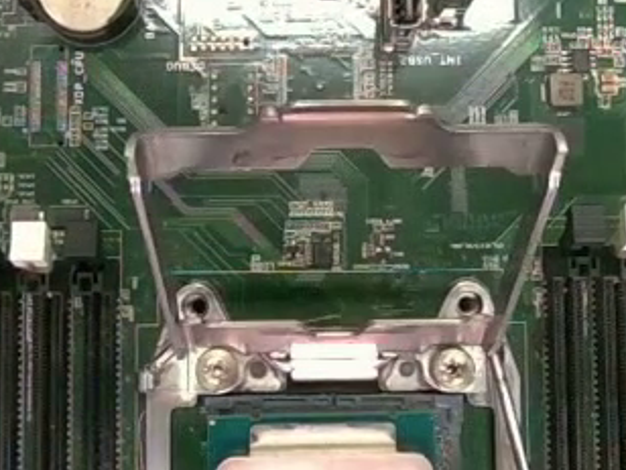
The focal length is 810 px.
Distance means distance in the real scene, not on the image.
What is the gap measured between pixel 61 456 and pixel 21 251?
0.145 feet

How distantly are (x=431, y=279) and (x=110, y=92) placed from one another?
0.253 feet

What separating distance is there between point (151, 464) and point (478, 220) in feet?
0.272

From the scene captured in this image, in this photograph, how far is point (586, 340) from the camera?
165 millimetres

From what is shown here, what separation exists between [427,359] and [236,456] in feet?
0.138

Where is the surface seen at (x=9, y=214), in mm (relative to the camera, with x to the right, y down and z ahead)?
(-63, -4, 166)

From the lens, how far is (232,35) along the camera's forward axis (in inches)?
6.65

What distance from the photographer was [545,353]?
0.165 metres

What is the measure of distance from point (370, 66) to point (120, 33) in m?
0.053

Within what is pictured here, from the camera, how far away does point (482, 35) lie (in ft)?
0.558

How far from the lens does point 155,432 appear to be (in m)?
0.162

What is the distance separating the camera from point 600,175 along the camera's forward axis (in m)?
0.169

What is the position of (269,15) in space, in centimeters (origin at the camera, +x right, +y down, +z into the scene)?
(-0.9, -4.6, 16.9)

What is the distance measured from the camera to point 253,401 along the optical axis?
16.0 cm

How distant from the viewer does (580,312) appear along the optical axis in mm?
165

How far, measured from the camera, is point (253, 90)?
0.552 ft

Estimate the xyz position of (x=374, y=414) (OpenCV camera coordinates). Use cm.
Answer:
(1.2, 3.5, 16.1)

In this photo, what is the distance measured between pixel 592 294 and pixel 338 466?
0.062 metres
